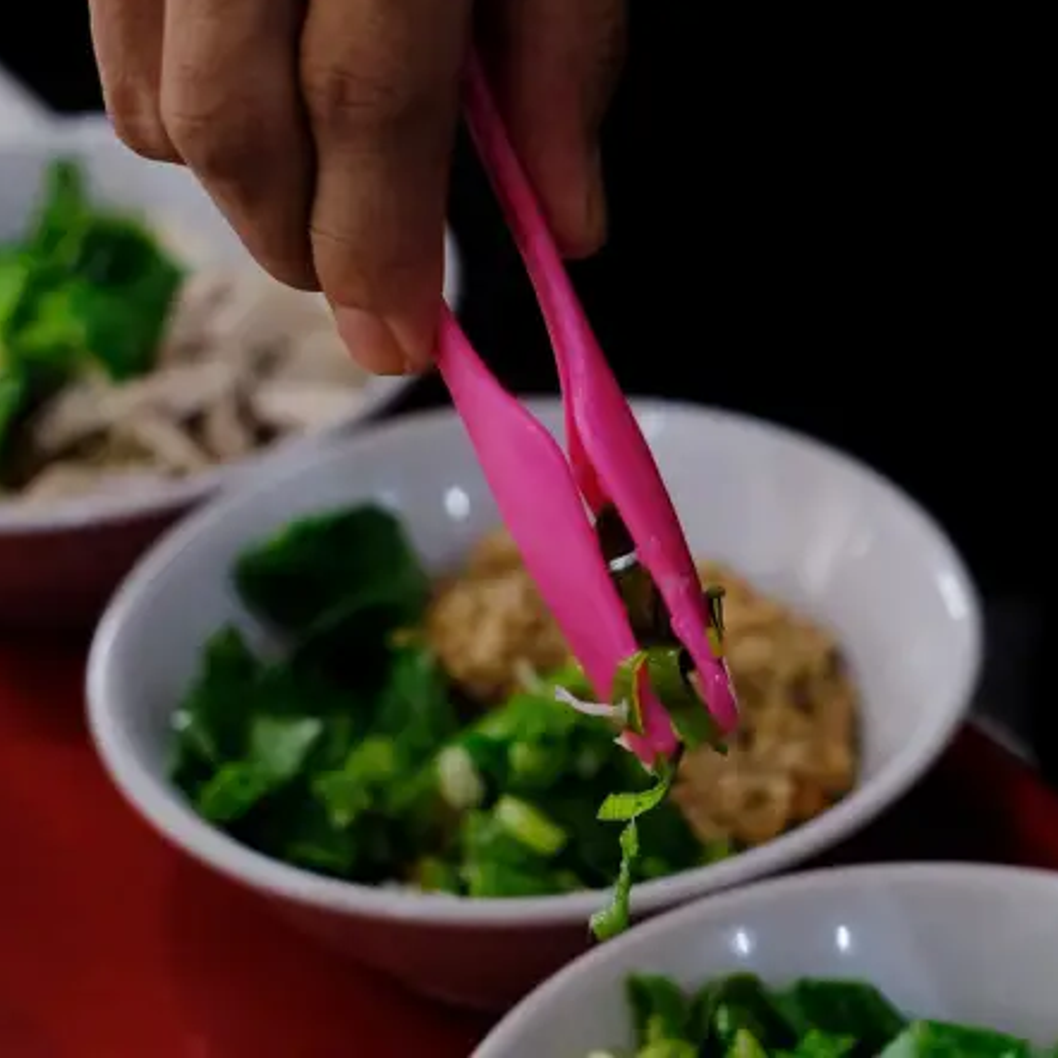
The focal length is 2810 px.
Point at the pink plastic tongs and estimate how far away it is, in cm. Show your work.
Location: (587, 479)
Edge pixels: (472, 63), (669, 752)
Size in the image = √((669 − 472)² + (752 − 63)²) = 717 px
Physical size ≈ 10.9 cm
Distance from the camera = focal length × physical size ÷ size in the image = 2810 × 10.9 ÷ 717 = 42.7 cm
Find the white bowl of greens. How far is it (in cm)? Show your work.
Location: (463, 788)
Edge pixels: (104, 752), (980, 616)
Size in the image = √((980 − 104)² + (752 − 616)²) = 886 px
Physical size ≈ 16.6 cm
Distance from the camera = focal length × physical size ÷ size in the image = 2810 × 16.6 ÷ 886 = 52.6 cm
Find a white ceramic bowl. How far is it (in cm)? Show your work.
Location: (448, 508)
Edge pixels: (96, 738), (973, 594)
Size in the image = √((973 − 96)² + (738 − 594)²) = 889 px
Physical size ≈ 17.1 cm
Distance from the camera = focal length × physical size ÷ size in the image = 2810 × 17.1 ÷ 889 = 54.1 cm
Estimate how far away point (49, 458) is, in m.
0.609
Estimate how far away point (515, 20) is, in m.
0.424
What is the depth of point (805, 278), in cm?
60.9
